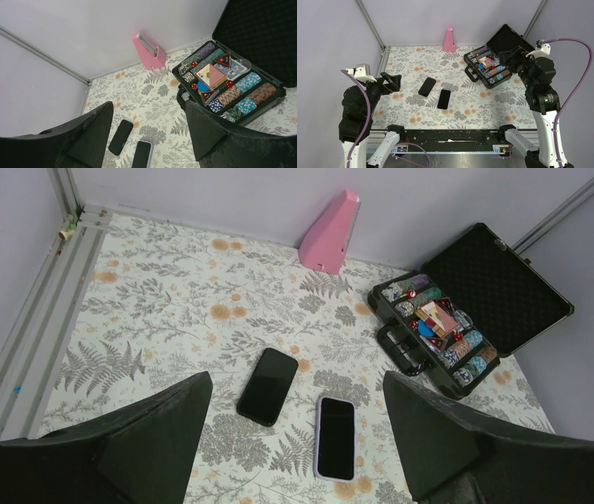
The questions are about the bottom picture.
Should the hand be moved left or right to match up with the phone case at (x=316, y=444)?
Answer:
Right
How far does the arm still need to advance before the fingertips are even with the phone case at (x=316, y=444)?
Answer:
11.9 centimetres
